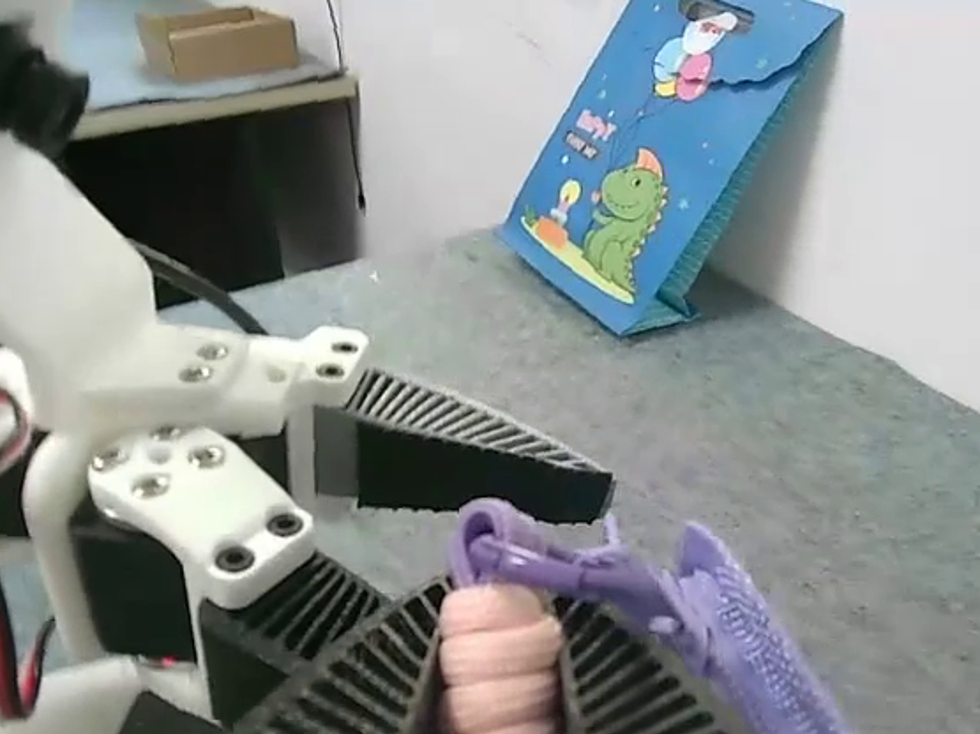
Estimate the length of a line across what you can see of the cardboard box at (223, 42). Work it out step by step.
Real span ≈ 22.4 cm
Edges: (144, 51), (295, 35)
Span in the image = √((295 - 144)² + (51 - 35)²) = 152 px
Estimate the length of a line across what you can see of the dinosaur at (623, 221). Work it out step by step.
Real span ≈ 10.3 cm
Edges: (604, 278), (648, 150)
Span in the image = √((648 - 604)² + (278 - 150)²) = 135 px
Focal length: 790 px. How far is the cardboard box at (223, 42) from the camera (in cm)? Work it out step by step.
Distance = focal length × real span / span in the image = 790 × 22.4 / 152 = 116.4 cm
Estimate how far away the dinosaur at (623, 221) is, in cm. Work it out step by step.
Distance = focal length × real span / span in the image = 790 × 10.3 / 135 = 60.3 cm
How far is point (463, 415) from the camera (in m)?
0.18
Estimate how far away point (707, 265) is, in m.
0.71
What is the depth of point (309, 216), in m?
1.47
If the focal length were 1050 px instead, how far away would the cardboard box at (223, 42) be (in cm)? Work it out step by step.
Distance = focal length × real span / span in the image = 1050 × 22.4 / 152 = 154.7 cm
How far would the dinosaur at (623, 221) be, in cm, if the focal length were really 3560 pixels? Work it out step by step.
Distance = focal length × real span / span in the image = 3560 × 10.3 / 135 = 271.6 cm
